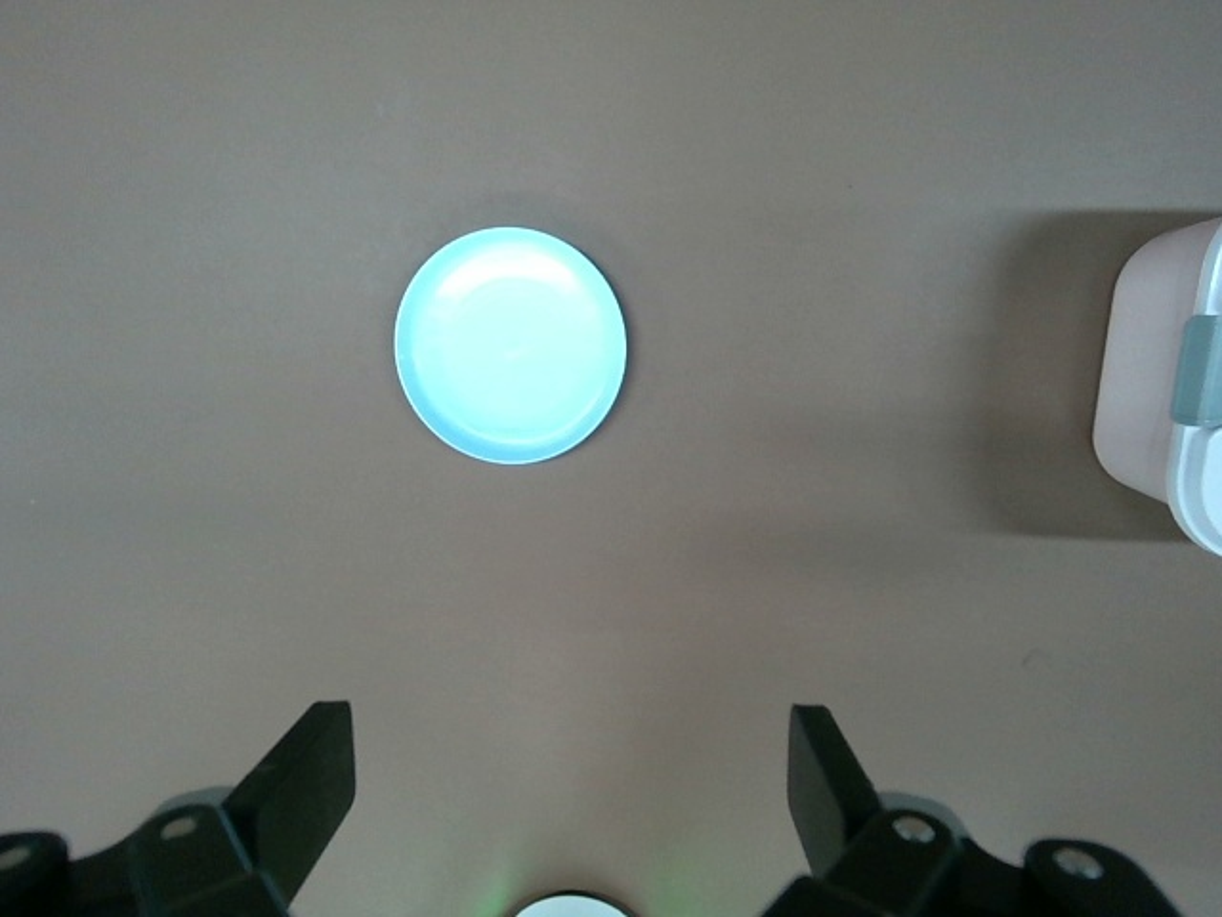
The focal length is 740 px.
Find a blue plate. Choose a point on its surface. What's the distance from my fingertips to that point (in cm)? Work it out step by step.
Where the fingertips would meet: pixel (570, 746), depth ≈ 16.4 cm
Blue plate: pixel (510, 344), depth ≈ 59.7 cm
Ahead = object depth − fingertip depth = 59.7 − 16.4 = 43.3 cm
Right of the fingertips ≈ -7.5 cm
Down from the fingertips ≈ -16.0 cm
Distance = √(ahead² + right² + down²) = √(43.3² + (-7.5)² + (-16.0)²) = 46.8 cm
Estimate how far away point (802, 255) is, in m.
0.58
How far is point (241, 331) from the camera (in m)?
0.61
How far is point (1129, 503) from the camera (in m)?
0.60
